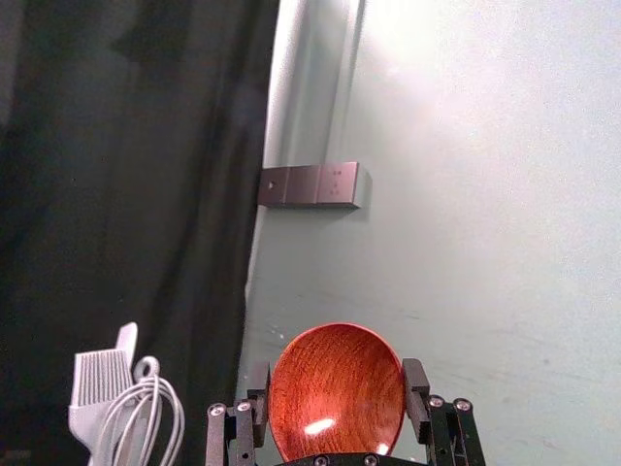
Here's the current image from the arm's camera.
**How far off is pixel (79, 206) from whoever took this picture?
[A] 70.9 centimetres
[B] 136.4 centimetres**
[A] 70.9 centimetres

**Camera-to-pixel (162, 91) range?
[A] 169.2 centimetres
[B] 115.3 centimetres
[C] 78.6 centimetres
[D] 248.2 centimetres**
[C] 78.6 centimetres

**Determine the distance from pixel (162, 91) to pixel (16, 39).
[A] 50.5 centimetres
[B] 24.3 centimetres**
[B] 24.3 centimetres

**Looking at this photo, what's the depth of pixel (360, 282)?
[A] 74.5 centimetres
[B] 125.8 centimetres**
[A] 74.5 centimetres

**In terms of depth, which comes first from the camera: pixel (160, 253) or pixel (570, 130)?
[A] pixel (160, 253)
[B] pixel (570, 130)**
[B] pixel (570, 130)

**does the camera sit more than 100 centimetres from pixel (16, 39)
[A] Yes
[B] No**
[B] No

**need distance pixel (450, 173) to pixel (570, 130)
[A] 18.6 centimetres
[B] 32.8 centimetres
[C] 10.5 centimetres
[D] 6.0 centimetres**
[A] 18.6 centimetres

